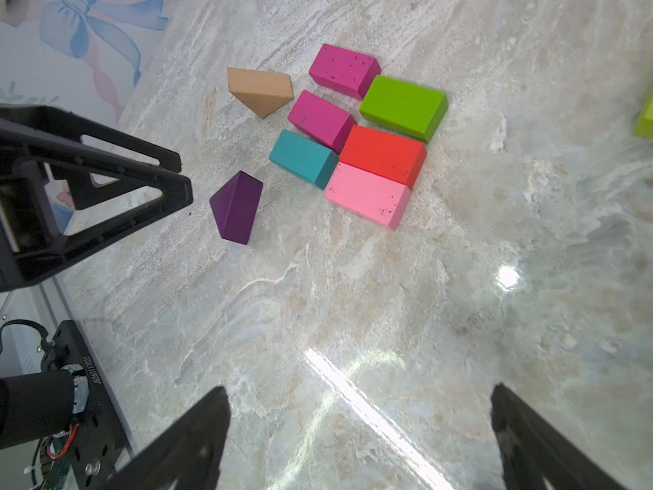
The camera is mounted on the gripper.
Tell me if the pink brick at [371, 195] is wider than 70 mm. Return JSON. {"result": false}
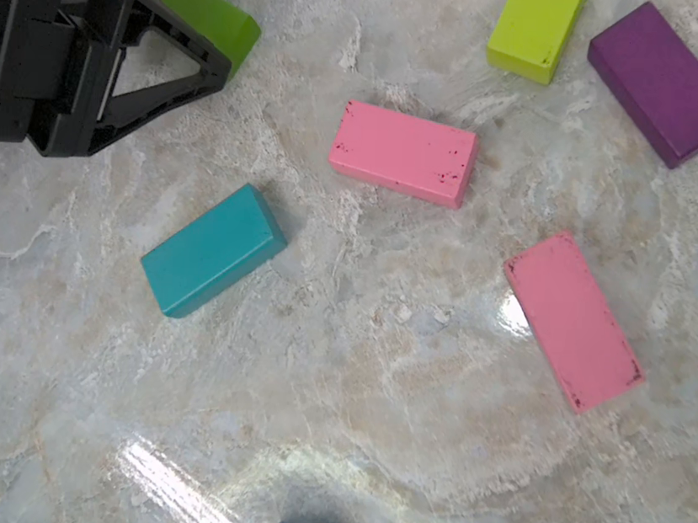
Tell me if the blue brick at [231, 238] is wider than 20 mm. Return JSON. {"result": true}
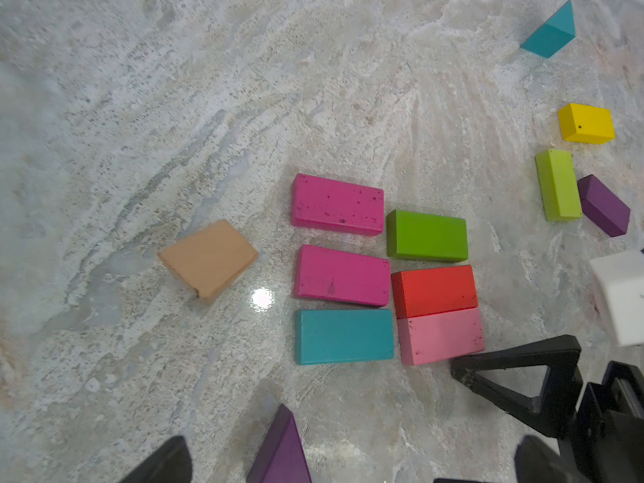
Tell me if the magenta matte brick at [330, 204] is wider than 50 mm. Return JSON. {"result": false}
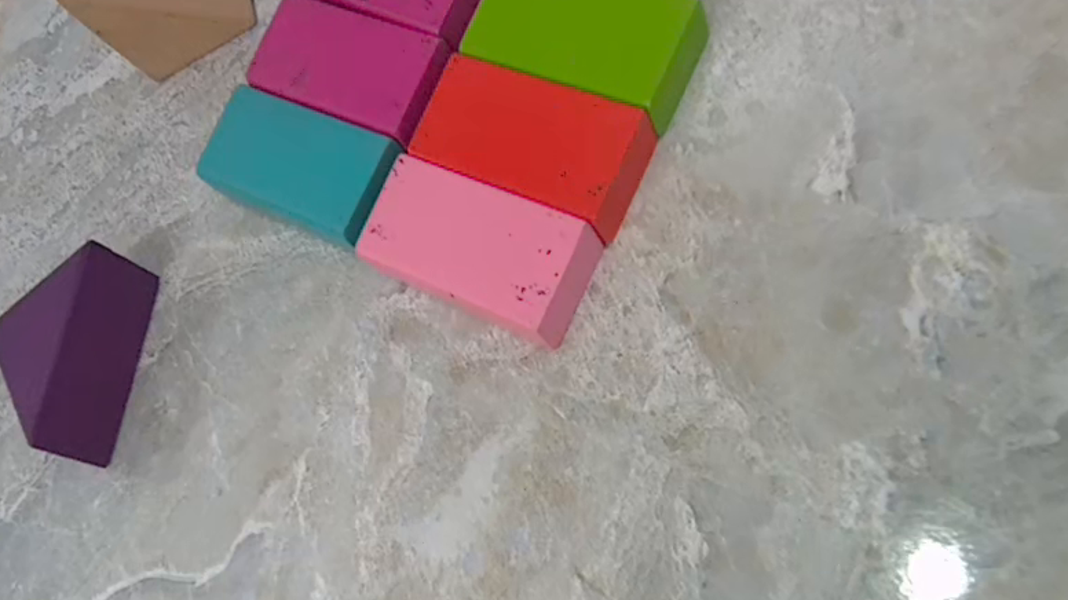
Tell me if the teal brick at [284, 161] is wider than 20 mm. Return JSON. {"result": true}
